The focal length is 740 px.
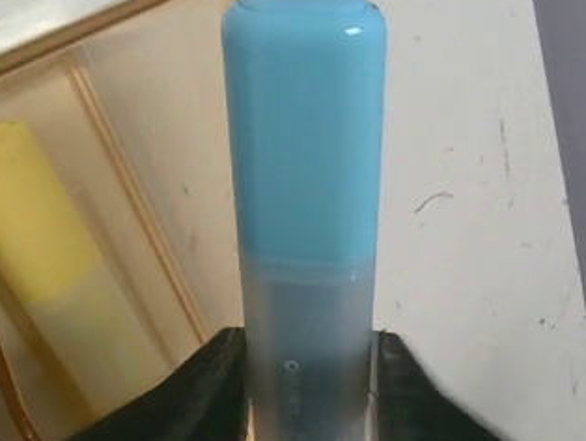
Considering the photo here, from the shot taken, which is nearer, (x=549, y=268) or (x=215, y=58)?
(x=215, y=58)

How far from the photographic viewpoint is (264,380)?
0.448 ft

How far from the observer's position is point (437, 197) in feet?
1.066

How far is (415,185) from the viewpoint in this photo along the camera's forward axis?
31.3 cm

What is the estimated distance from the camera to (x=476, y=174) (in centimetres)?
34.6

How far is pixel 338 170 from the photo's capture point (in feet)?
0.365

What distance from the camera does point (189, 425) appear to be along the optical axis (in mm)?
93

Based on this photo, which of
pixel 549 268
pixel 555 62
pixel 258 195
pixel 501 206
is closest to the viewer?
pixel 258 195

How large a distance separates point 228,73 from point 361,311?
4.7 cm

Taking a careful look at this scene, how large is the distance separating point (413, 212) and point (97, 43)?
15.5 cm

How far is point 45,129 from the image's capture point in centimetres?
19.8

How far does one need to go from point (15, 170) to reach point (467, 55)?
0.226 metres

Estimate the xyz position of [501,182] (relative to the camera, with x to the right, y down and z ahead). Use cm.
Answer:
(10.4, -1.9, 36.3)

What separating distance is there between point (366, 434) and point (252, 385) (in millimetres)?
27

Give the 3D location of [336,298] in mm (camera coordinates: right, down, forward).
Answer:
(8, 13, 123)

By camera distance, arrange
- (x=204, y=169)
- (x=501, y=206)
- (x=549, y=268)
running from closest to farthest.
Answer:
(x=204, y=169) → (x=501, y=206) → (x=549, y=268)

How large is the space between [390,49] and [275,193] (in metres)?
0.198

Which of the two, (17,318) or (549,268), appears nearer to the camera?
(17,318)

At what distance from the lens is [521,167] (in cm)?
37.5

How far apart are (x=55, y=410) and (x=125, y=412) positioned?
11.4 centimetres

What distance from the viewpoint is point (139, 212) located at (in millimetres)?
219

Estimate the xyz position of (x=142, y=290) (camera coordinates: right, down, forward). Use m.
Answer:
(-0.045, 0.021, 0.221)

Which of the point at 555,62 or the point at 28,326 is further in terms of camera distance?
the point at 555,62
